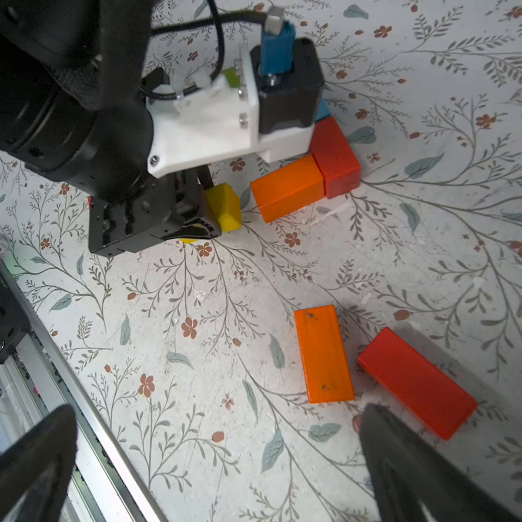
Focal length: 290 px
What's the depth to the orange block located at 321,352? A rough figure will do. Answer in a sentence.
From the lens, the orange block located at 321,352 is about 20 cm away.
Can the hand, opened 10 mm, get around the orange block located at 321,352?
nope
